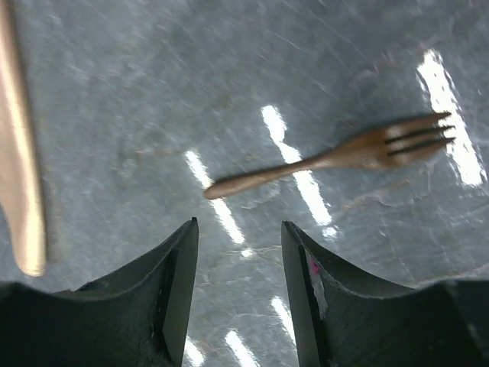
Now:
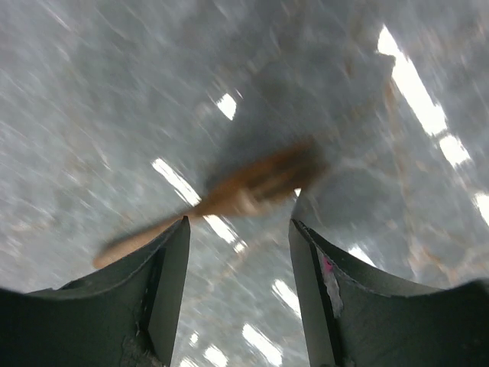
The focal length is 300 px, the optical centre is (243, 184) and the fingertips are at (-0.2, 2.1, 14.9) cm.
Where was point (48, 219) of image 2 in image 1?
[173, 147]
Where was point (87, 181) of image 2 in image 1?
[228, 118]
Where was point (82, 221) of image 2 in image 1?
[206, 154]
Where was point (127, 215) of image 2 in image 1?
[252, 154]
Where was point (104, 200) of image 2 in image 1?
[236, 137]
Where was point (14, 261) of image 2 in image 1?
[121, 181]
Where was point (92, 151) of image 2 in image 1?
[246, 93]
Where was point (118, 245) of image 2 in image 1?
[230, 180]
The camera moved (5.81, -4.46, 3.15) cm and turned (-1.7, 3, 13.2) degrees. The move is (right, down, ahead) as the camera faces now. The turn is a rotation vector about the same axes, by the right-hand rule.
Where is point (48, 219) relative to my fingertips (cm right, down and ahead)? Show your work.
In image 1: (173, 147)
Lens distortion: small
Corrected for the turn = (173, 147) rotated by (1.7, -3, -13.2) degrees = (148, 157)
Parallax in x = 148 - 48 = 100 px
Pixels from centre = 148 - 243 = -95 px
Depth = (focal length * move right - pixels from centre * move ahead) / parallax = (300 * 5.81 - (-95) * 3.15) / 100 = (1743 - (-299.25)) / 100 = 2042.25 / 100 = 20.4 cm
Right of the camera = (x - centre x) * depth / focal length = (48 - 243) * 20.4 / 300 = -13.3 cm
Down from the camera = (y - centre y) * depth / focal length = (219 - 184) * 20.4 / 300 = 2.4 cm
From the fingertips = (right, down, depth) - fingertips = (-13.3, 2.4, 20.4) - (-0.2, 2.1, 14.9) = (-13.1, 0.3, 5.5) cm
Between the fingers? no
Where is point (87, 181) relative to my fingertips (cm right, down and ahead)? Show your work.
In image 1: (228, 118)
Lens distortion: small
Corrected for the turn = (228, 118) rotated by (1.7, -3, -13.2) degrees = (196, 115)
Parallax in x = 196 - 87 = 109 px
Pixels from centre = 196 - 243 = -47 px
Depth = (focal length * move right - pixels from centre * move ahead) / parallax = (300 * 5.81 - (-47) * 3.15) / 109 = (1743 - (-148.05)) / 109 = 1891.05 / 109 = 17.3 cm
Right of the camera = (x - centre x) * depth / focal length = (87 - 243) * 17.3 / 300 = -9.0 cm
Down from the camera = (y - centre y) * depth / focal length = (181 - 184) * 17.3 / 300 = -0.2 cm
From the fingertips = (right, down, depth) - fingertips = (-9.0, -0.2, 17.3) - (-0.2, 2.1, 14.9) = (-8.8, -2.3, 2.4) cm
Between the fingers? no
